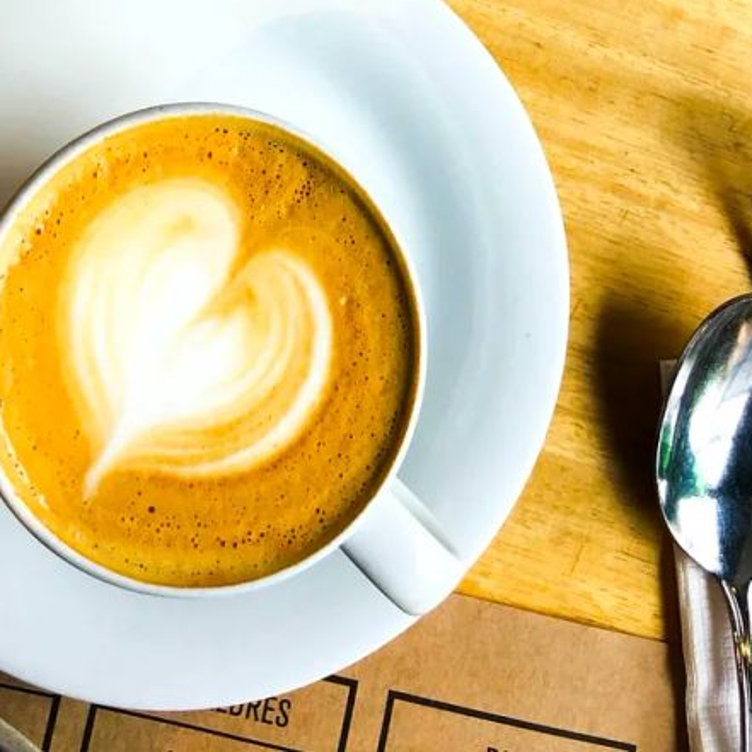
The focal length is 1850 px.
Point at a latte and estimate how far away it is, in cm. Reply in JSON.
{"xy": [195, 350], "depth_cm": 34.1}
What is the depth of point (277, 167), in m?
0.34
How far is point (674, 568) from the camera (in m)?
0.40
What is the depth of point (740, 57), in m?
0.40
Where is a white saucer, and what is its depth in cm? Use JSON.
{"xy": [63, 80], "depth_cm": 35.5}
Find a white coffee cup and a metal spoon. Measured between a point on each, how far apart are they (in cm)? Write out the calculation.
White coffee cup: pixel (374, 527), depth ≈ 33.1 cm
Metal spoon: pixel (742, 464), depth ≈ 39.1 cm
Difference across the image ≈ 8.1 cm
Depth difference = 39.1 − 33.1 = 6.0 cm
Total distance = √(difference across the image² + depth difference²) = √(8.1² + 6.0²) = 10.1 cm
